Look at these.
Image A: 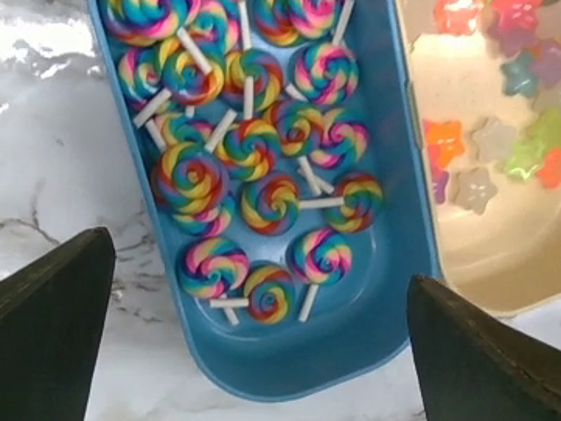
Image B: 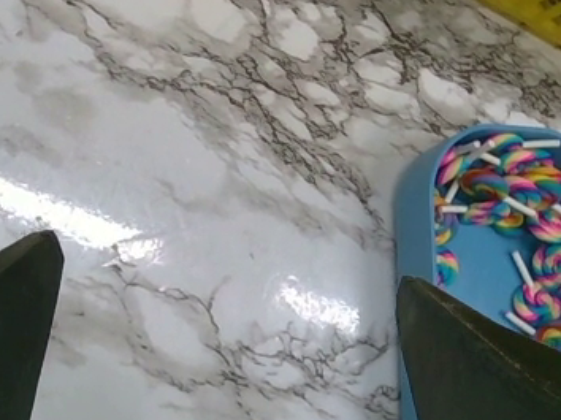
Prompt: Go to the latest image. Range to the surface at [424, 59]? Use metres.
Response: It's about 0.355 metres away.

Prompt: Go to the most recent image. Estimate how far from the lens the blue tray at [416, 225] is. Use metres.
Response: About 0.309 metres.

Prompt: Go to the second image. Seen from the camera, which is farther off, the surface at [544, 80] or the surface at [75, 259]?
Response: That's the surface at [544, 80].

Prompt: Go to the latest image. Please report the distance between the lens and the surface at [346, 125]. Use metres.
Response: Estimated at 0.336 metres.

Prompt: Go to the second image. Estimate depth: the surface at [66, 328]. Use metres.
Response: The camera is 0.281 metres from the surface at [66, 328].

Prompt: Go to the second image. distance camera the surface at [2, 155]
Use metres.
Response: Depth: 0.284 metres.

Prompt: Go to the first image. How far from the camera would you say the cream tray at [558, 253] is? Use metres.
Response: Close to 0.286 metres.

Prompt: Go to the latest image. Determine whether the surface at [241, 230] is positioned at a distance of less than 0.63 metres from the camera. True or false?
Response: true

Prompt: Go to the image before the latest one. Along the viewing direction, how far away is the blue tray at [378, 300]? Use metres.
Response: 0.270 metres, roughly.

